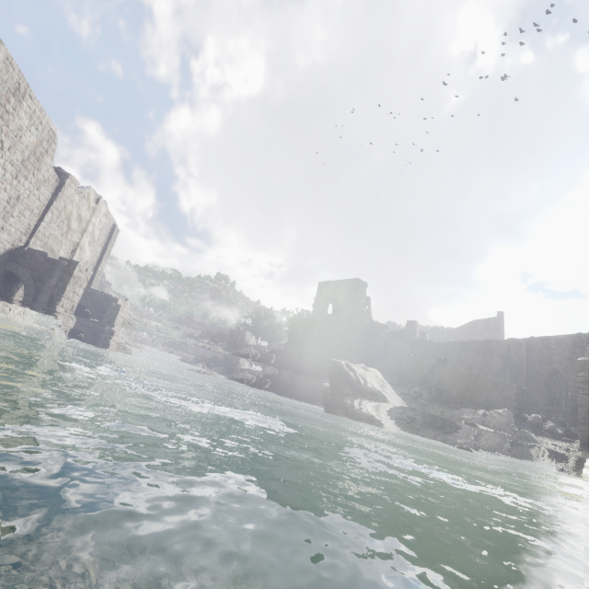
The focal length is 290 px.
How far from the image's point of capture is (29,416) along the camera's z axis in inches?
171

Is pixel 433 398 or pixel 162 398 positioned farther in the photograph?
pixel 433 398

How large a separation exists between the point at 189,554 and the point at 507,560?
5.47 metres

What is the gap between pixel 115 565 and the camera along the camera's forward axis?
232 cm

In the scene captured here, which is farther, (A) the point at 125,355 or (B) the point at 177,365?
(B) the point at 177,365

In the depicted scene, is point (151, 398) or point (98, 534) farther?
point (151, 398)

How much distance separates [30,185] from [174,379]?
44.2 ft

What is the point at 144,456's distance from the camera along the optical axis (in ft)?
14.8

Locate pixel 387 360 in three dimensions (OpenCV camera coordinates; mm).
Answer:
(9451, 6658, 29797)

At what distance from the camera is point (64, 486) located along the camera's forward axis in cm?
307

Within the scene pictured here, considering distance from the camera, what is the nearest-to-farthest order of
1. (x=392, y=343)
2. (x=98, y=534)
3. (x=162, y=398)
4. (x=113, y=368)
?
1. (x=98, y=534)
2. (x=113, y=368)
3. (x=162, y=398)
4. (x=392, y=343)

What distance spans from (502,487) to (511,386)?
11.0m

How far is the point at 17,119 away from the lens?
14352 millimetres

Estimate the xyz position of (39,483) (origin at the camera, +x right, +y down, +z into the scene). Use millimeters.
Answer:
(-2536, 1878, 2924)

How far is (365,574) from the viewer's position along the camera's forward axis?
343 centimetres

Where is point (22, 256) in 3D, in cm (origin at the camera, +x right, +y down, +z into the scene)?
(-1537, -216, 1664)

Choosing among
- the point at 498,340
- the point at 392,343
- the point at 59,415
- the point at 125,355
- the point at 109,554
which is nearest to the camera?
the point at 109,554

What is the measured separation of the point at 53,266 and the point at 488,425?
24614 millimetres

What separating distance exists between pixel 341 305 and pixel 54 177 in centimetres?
2648

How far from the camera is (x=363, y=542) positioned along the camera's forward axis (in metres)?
4.26

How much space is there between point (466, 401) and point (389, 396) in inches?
314

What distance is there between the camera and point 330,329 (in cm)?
3294

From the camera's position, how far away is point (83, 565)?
2207 mm
